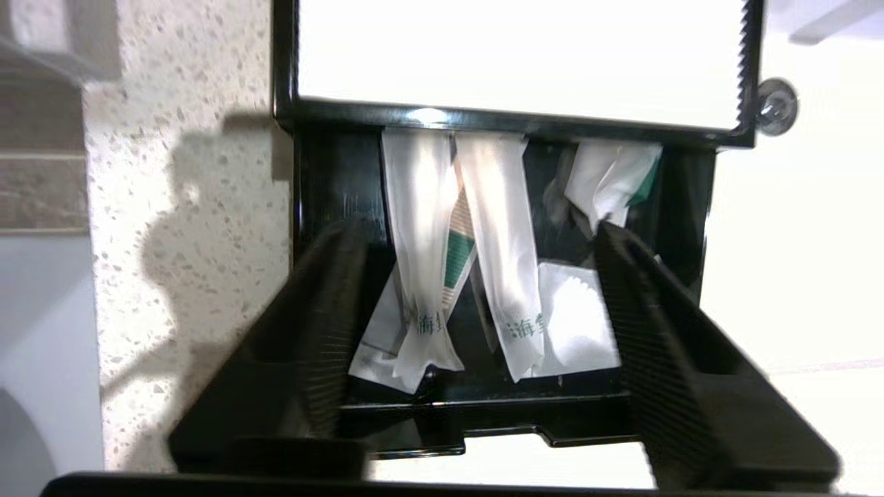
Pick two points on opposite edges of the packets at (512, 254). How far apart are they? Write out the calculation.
Actual size ≈ 3.0 cm
Edge pixels: (479, 257), (536, 252)
Apparent size = √((536 - 479)² + (257 - 252)²) = 57 px
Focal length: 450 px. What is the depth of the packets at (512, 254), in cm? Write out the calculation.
Depth = focal length × actual size / apparent size = 450 × 3.0 / 57 = 23.7 cm
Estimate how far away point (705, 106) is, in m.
0.204
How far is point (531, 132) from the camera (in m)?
0.188
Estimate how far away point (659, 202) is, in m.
0.258
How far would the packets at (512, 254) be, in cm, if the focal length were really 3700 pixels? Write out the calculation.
Depth = focal length × actual size / apparent size = 3700 × 3.0 / 57 = 194.7 cm
